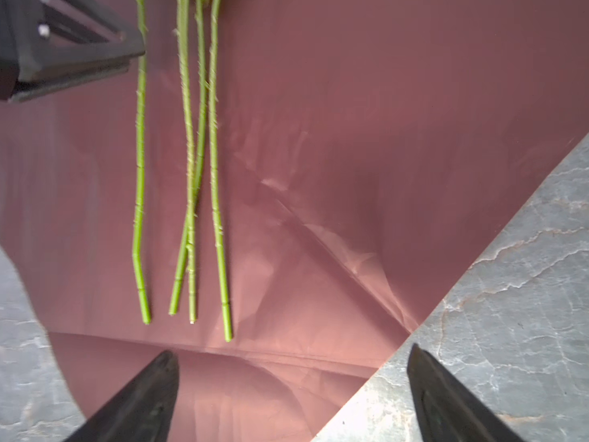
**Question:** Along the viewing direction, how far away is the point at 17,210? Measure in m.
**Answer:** 0.317 m

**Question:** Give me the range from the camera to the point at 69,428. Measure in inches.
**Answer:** 10.4 in

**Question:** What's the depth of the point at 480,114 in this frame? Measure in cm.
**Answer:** 20.0 cm

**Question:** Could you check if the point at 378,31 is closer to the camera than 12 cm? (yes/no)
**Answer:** no

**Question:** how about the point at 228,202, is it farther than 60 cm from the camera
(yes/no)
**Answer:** no

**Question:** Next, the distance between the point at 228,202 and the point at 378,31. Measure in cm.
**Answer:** 19.1 cm

